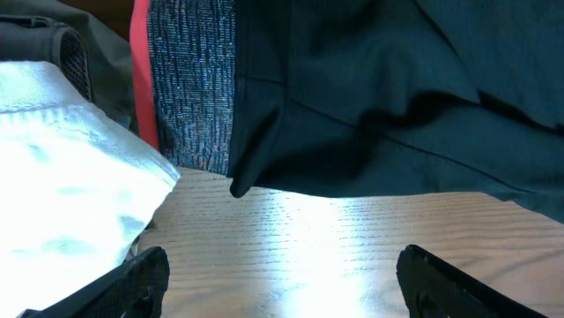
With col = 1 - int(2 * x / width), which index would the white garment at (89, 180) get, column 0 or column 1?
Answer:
Column 1.
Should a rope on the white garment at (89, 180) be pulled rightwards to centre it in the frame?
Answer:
Yes.
